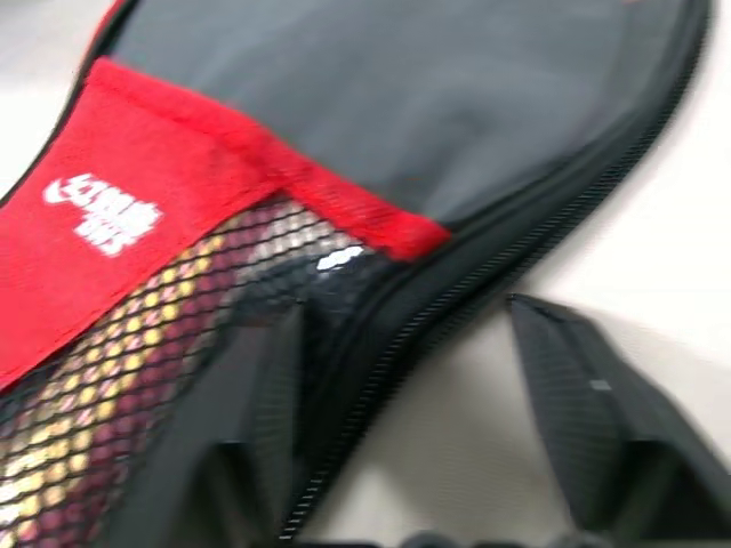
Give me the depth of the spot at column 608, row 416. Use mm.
66 millimetres.

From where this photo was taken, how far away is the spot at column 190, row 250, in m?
0.108 metres.

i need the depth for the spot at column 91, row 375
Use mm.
99 millimetres.

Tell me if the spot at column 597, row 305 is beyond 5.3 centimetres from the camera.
Yep.

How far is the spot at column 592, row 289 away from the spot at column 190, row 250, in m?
0.096 metres.

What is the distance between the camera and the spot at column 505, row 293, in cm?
10.7 centimetres.

